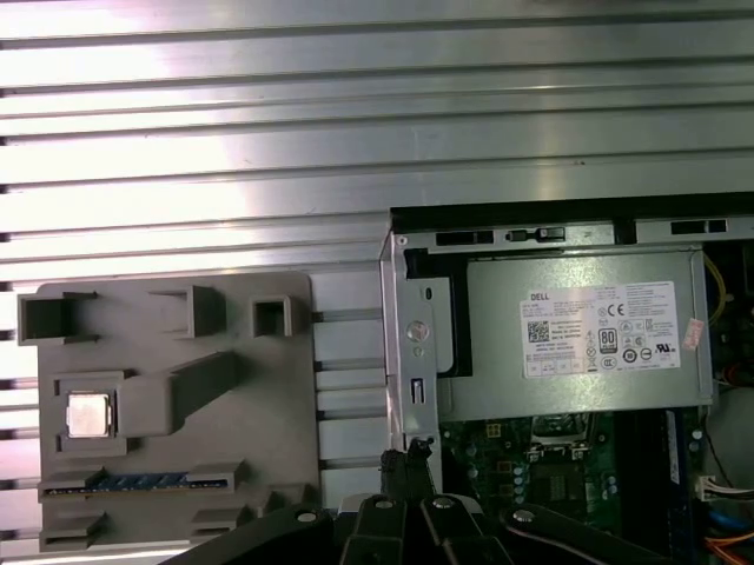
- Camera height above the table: 0.381 meters
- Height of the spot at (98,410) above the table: 0.017 meters
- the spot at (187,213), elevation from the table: 0.000 meters
